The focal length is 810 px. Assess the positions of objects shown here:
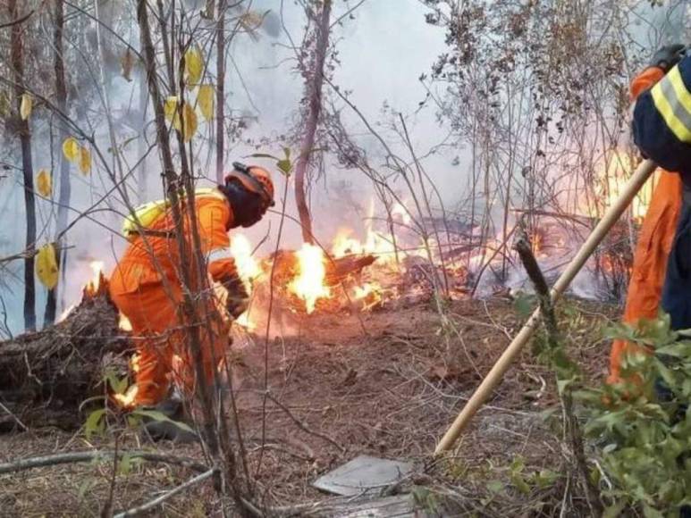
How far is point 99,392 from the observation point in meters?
5.01

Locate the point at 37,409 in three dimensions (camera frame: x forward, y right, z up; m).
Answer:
(4.89, -1.87, -0.92)

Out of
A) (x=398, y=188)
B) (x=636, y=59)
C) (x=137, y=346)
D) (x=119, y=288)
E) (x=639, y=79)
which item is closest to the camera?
(x=639, y=79)

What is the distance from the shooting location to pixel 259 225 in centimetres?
943

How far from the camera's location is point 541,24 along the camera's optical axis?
7.15m

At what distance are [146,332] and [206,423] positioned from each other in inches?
58.7

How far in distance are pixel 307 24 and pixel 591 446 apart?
6739 millimetres

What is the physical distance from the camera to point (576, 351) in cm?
461

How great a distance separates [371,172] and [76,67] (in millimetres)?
3931

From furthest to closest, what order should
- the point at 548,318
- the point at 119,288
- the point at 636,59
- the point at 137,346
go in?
the point at 636,59 → the point at 119,288 → the point at 137,346 → the point at 548,318

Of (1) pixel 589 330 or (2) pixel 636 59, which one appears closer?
(1) pixel 589 330

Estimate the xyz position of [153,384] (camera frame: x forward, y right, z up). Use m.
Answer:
(4.80, -1.15, -0.75)

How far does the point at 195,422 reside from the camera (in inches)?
97.1

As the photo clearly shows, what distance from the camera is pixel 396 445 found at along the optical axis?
154 inches

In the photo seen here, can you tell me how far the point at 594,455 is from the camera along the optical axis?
252 centimetres

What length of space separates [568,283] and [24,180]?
23.5 ft

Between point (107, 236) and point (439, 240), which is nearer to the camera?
point (439, 240)

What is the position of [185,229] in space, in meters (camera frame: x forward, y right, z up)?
(2.54, -0.51, 0.09)

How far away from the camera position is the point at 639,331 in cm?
176

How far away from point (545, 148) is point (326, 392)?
343cm

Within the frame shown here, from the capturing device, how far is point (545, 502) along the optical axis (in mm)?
2465

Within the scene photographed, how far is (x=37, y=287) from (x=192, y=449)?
6063mm
